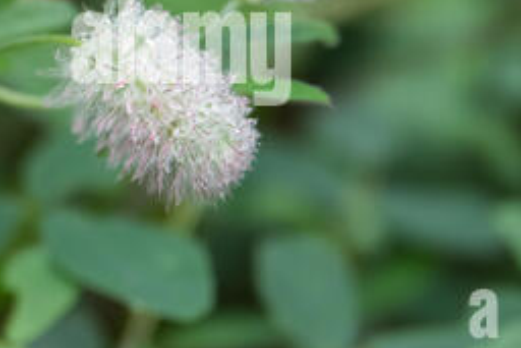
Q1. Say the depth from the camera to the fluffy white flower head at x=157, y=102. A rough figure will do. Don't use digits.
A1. five inches

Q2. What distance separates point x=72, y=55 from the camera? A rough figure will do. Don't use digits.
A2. six inches

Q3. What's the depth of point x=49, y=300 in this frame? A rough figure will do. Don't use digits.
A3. six inches

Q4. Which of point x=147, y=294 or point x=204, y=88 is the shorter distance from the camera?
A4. point x=204, y=88

